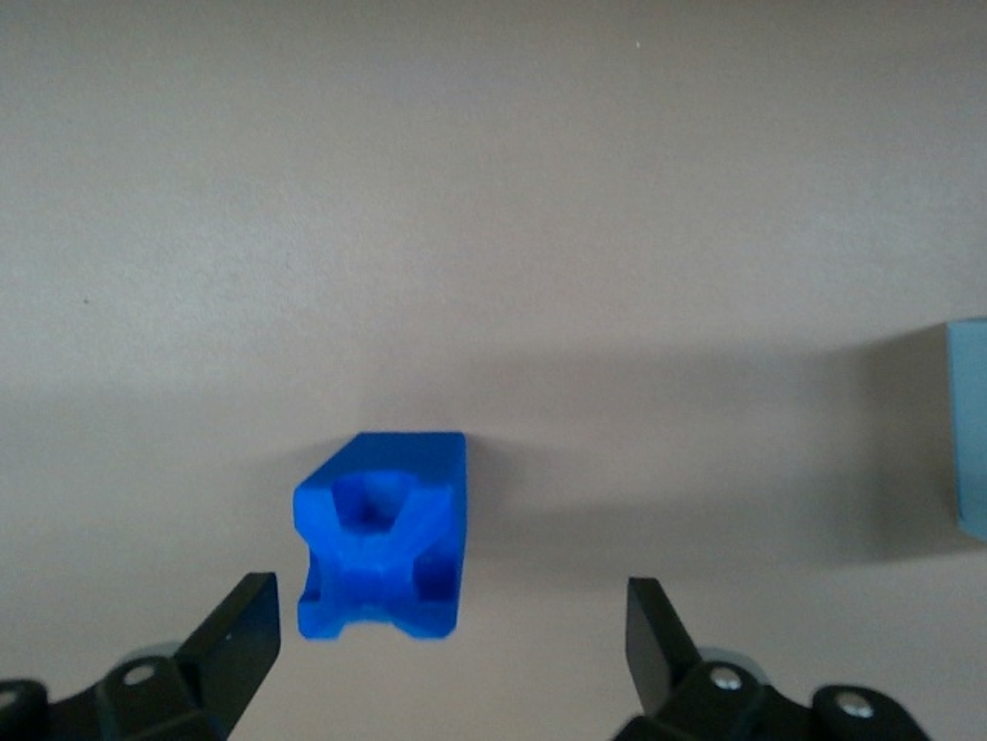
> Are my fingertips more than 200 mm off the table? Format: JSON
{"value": false}
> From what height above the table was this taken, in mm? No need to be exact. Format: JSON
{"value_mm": 240}
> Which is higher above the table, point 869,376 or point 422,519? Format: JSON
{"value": "point 422,519"}
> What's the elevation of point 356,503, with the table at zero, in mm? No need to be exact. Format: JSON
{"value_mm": 73}
